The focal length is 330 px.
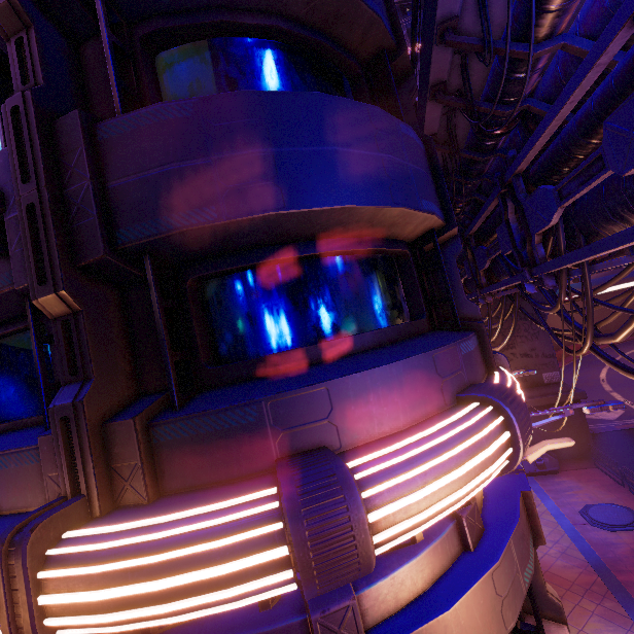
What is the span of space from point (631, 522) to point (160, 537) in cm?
1982

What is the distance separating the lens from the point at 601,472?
18.3 meters

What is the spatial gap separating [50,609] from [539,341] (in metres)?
25.0

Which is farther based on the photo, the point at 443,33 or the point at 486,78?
the point at 486,78

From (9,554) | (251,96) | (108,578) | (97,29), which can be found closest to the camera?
(108,578)

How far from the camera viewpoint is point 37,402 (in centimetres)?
433

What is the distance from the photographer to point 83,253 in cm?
308

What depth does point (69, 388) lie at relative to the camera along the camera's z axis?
119 inches

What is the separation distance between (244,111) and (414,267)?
3090 millimetres

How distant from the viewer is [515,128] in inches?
331

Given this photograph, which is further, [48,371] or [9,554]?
[48,371]

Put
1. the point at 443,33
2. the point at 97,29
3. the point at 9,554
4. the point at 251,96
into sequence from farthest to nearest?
the point at 443,33
the point at 97,29
the point at 251,96
the point at 9,554

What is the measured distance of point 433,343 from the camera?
157 inches

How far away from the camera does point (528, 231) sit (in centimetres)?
715

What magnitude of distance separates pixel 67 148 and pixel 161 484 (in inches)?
131

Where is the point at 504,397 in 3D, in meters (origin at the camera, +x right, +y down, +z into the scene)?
(1.99, 0.86, 3.54)

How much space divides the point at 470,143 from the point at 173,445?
9.57m

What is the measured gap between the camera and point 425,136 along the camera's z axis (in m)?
5.68

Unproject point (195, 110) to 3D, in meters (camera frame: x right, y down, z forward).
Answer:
(-1.20, -2.03, 3.20)

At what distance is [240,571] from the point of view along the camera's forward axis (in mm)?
2241

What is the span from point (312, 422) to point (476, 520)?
105 inches

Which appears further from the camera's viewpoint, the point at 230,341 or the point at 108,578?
the point at 230,341

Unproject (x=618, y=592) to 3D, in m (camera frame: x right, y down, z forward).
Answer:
(10.09, 9.22, 11.32)
